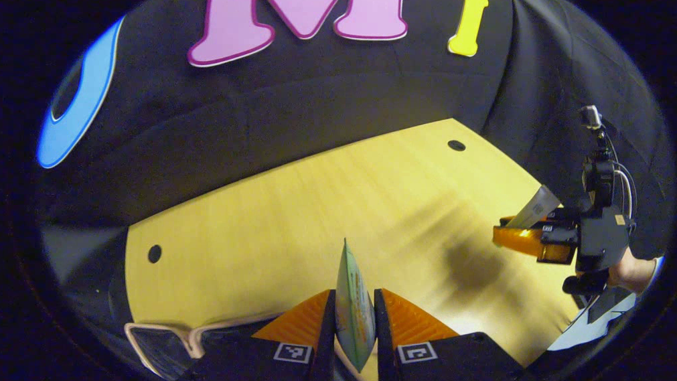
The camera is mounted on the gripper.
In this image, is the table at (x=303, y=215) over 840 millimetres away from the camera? No
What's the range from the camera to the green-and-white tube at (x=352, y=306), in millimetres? The camera is 92 millimetres from the green-and-white tube at (x=352, y=306).
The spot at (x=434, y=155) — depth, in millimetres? I'd estimate 528 millimetres.
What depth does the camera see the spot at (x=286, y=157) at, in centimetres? The depth is 48.4 centimetres.
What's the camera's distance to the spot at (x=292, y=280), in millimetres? About 320 millimetres.
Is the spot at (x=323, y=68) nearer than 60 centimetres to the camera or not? Yes
